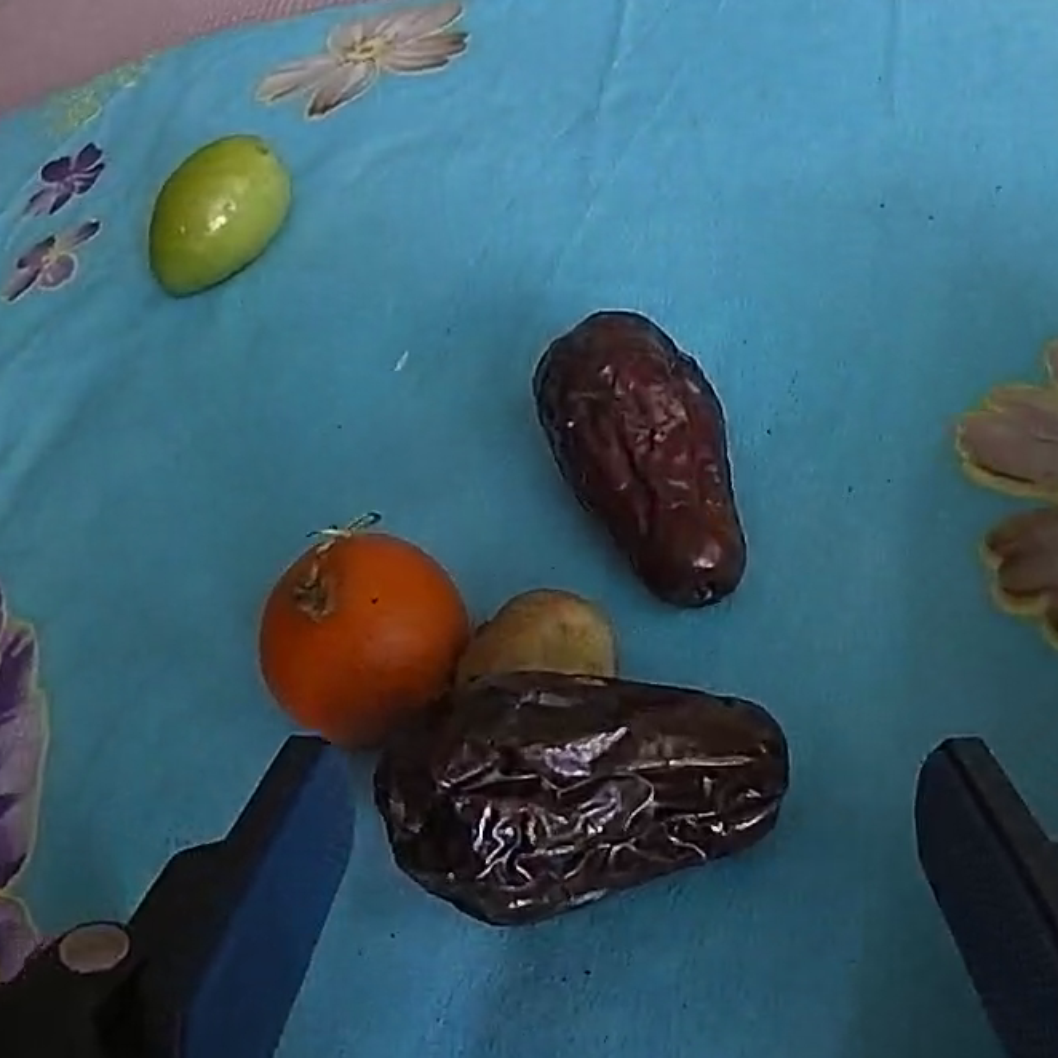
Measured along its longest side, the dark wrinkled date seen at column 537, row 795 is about 5.2 cm.
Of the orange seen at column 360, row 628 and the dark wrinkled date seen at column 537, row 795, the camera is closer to the dark wrinkled date.
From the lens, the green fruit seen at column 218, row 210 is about 25.5 cm away.
